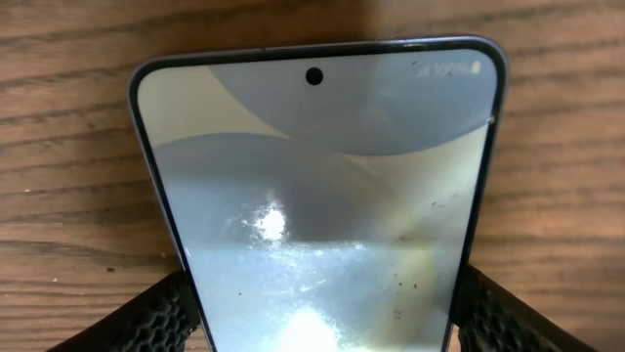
From the viewpoint of this photo, the spot at (x=346, y=35) is 2.6 inches away.
From the viewpoint of this photo, the spot at (x=186, y=77) is 2.5 inches away.
From the viewpoint of this photo, the spot at (x=490, y=122) is 2.6 inches away.
From the viewpoint of this photo, the spot at (x=193, y=243) is 3.2 inches away.
From the viewpoint of this photo, the spot at (x=319, y=198) is 2.9 inches away.
From the viewpoint of this photo, the spot at (x=158, y=187) is 2.9 inches away.
Along the camera's viewing axis, the spot at (x=298, y=231) is 3.1 inches out.
